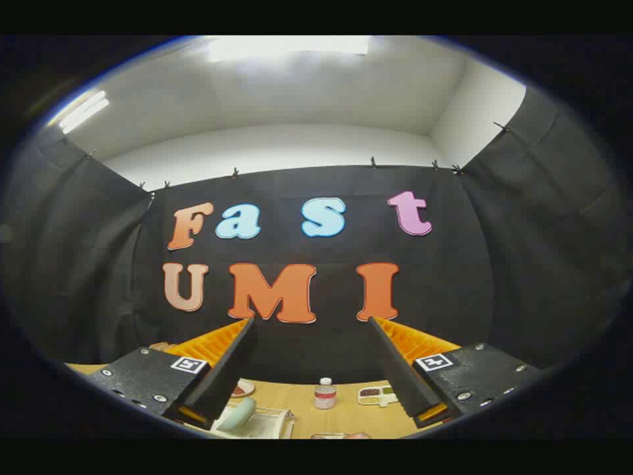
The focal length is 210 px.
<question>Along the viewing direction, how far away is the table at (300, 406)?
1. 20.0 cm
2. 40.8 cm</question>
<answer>2. 40.8 cm</answer>
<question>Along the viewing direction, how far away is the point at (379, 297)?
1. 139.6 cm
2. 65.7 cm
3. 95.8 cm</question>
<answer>2. 65.7 cm</answer>
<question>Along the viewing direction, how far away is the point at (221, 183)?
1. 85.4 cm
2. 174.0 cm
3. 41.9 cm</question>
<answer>1. 85.4 cm</answer>
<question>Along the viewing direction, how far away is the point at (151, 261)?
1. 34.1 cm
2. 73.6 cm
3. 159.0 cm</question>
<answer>2. 73.6 cm</answer>
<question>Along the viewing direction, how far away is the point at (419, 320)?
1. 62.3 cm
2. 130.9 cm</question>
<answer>1. 62.3 cm</answer>
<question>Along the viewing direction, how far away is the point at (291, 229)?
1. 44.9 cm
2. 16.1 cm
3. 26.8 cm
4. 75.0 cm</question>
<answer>4. 75.0 cm</answer>
